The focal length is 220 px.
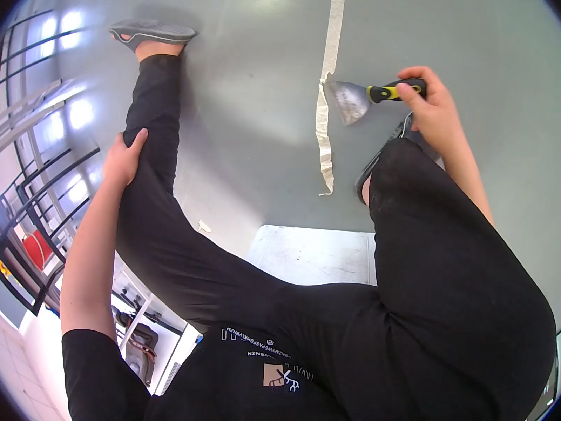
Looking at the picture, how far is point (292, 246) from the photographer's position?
568mm

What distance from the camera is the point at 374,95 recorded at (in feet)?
0.962

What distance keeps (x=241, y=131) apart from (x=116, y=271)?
1400 millimetres

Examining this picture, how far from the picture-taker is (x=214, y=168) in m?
0.585

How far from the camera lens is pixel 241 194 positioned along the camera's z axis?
0.615 metres

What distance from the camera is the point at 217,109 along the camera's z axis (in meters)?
0.465

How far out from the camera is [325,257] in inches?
20.51

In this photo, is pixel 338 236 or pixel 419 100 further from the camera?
pixel 338 236

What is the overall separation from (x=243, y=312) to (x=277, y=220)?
337 millimetres

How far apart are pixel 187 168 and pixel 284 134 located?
328 millimetres

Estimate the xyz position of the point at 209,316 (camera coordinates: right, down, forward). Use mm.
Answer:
(-139, 205, 365)

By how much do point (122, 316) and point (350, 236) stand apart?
2.278 metres

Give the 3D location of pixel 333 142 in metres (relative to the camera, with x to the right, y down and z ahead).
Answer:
(0.117, -0.149, 0.450)

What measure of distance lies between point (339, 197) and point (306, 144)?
0.156m

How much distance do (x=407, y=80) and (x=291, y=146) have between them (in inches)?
12.00

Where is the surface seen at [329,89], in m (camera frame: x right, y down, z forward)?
(0.096, -0.242, 0.374)

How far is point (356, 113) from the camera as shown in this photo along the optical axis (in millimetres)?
356

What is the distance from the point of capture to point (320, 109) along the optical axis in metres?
0.410

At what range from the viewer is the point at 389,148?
29.4 cm
